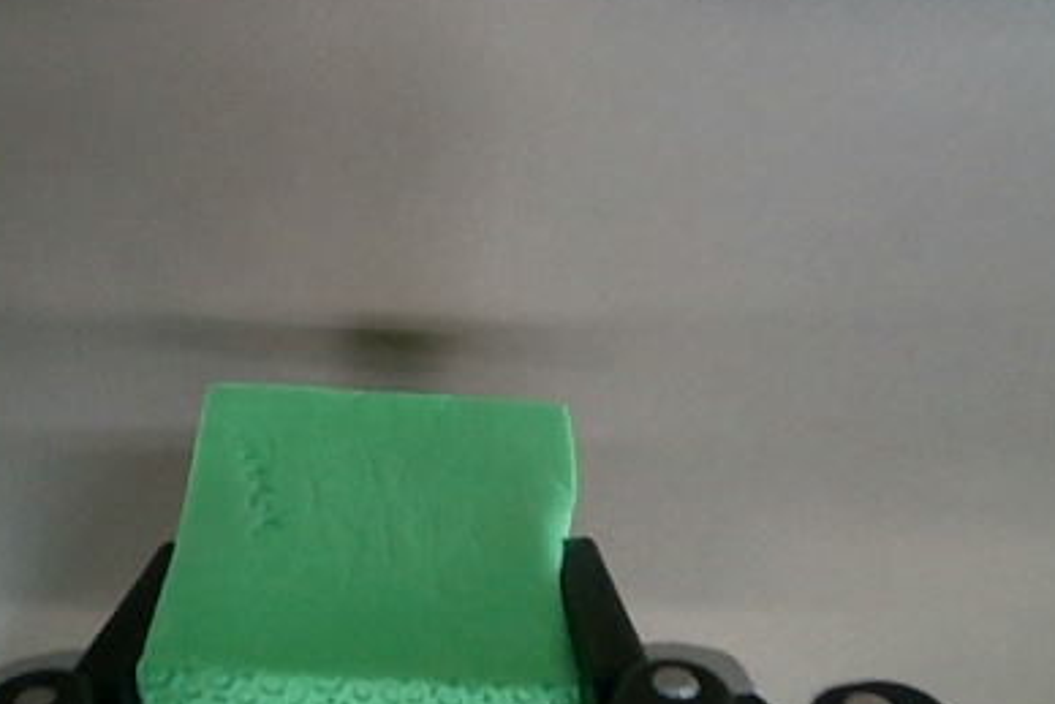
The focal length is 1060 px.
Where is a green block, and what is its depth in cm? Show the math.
Location: (360, 675)
Opposite edges: (156, 618), (564, 618)
Apparent size = 564 − 156 = 408 px
Physical size ≈ 4.9 cm
Depth = focal length × physical size ÷ apparent size = 1060 × 4.9 ÷ 408 = 12.7 cm
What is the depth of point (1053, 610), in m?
0.240
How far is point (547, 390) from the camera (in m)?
0.217
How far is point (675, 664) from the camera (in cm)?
11.6
